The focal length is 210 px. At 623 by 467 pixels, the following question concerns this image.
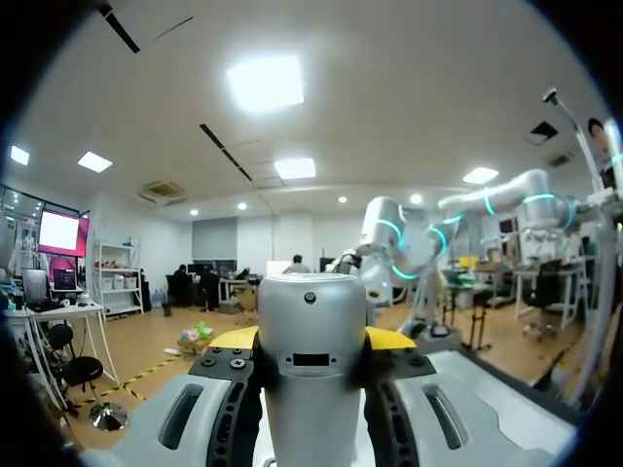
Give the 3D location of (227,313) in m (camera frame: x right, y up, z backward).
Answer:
(-1.975, -1.612, -4.065)

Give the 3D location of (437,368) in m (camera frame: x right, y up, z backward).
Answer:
(0.340, -0.358, -0.424)

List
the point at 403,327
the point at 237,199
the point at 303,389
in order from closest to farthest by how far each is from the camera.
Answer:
the point at 303,389 → the point at 403,327 → the point at 237,199

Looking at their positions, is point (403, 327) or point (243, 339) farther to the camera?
point (403, 327)

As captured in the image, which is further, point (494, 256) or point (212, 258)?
point (212, 258)

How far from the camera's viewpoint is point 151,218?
3.861m

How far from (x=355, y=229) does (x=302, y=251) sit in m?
1.439

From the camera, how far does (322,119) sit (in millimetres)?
2017

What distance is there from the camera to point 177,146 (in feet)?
6.739

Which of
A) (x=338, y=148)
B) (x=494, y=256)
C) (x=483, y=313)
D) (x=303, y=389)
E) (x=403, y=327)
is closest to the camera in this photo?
(x=303, y=389)

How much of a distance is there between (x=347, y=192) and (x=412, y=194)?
151.5 centimetres

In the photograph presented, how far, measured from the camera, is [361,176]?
3562 mm

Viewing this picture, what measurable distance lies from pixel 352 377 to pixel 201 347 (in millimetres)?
2600

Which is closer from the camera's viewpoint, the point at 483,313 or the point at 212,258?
the point at 483,313

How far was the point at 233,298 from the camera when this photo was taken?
4411 millimetres

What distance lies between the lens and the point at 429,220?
4694mm

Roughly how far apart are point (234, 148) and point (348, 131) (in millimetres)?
1497

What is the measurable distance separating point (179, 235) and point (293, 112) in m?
4.800

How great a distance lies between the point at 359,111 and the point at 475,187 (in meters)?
3.741

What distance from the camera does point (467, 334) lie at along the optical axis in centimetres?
194.6

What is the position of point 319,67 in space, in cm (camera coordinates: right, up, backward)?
(2.6, 146.1, -128.1)

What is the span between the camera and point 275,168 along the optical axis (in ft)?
10.234

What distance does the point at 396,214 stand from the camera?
0.495 m
